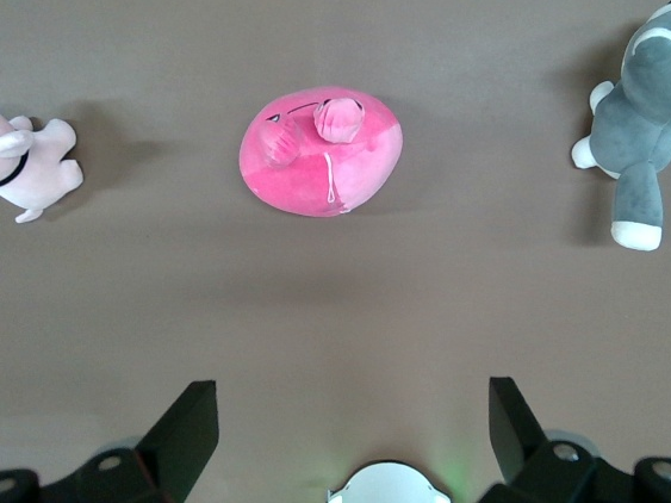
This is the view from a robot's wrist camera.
Question: Going by the picture from the wrist, should the gripper shift up or shift down to point at the pink toy at pixel (322,148)?
Answer: Up

Question: How far is the pink toy at pixel (322,148) in front of your fingers, counting only the direction they point? No need to be exact. Write numbers in words.
Answer: Three hundred fifteen millimetres

Question: Where does the pink toy at pixel (322,148) sit laterally compared with the fingertips? No need to be exact. Write numbers in words.
Answer: Forty-eight millimetres left

